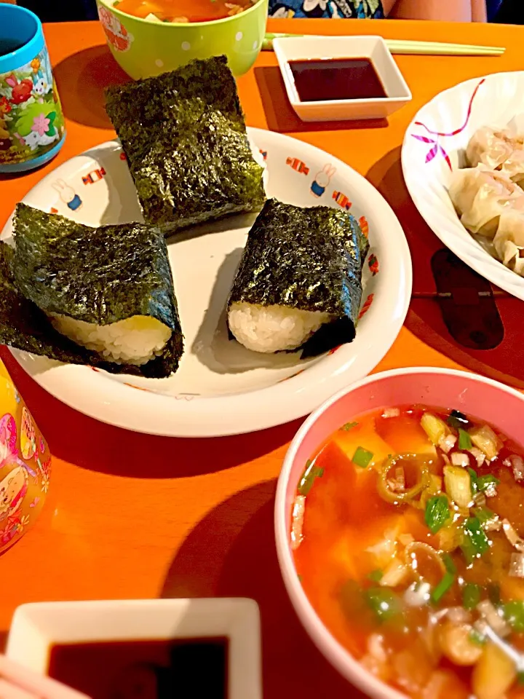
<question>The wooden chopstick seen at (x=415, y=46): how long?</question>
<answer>19.3 cm</answer>
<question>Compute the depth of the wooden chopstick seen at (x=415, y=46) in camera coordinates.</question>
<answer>63.8 cm</answer>
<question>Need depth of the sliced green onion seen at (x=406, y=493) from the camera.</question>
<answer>35.4 cm</answer>
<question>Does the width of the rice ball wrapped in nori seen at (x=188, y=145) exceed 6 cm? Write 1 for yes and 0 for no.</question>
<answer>1</answer>
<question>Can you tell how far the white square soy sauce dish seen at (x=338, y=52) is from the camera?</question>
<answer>60.8 cm</answer>
